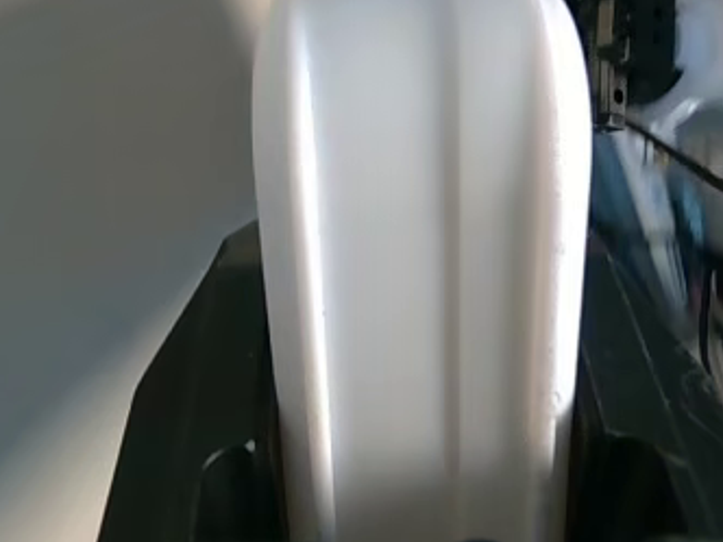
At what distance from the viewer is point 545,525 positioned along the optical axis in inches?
3.47

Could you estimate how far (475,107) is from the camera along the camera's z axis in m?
0.07

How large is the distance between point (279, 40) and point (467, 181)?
0.82 inches

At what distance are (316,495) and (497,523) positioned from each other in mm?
19

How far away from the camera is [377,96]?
7.5cm

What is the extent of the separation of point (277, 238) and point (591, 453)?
1.46 inches

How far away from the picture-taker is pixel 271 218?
79 millimetres

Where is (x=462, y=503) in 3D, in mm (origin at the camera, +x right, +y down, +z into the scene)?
(10, 23, 89)

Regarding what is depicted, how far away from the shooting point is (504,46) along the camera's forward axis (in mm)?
74

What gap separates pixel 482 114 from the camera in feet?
0.25

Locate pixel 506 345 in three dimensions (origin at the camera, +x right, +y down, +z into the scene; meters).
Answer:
(0.013, 0.007, 0.081)

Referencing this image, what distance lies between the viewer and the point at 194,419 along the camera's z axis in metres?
0.09

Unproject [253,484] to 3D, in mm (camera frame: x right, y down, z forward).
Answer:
(-11, 21, 85)

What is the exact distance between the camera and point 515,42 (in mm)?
74

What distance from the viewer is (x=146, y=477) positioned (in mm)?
79

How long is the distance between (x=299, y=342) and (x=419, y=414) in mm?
14

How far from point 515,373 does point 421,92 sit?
28 millimetres
